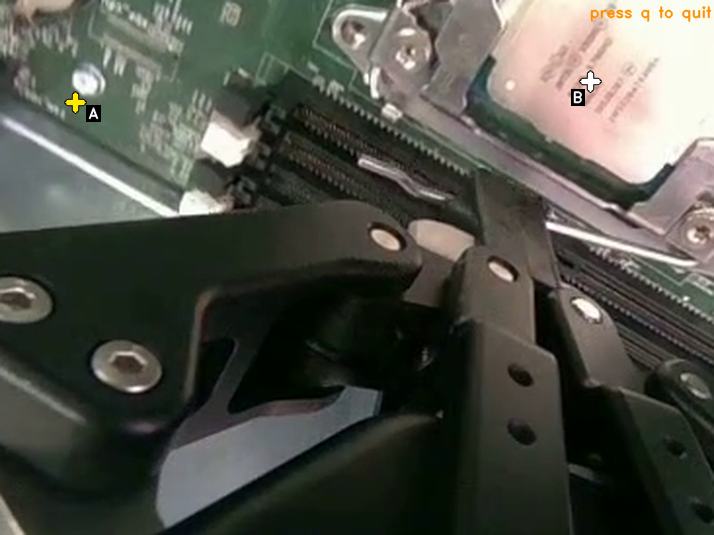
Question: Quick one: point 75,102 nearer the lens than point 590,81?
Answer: no

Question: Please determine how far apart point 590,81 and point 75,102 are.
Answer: approximately 12.6 cm

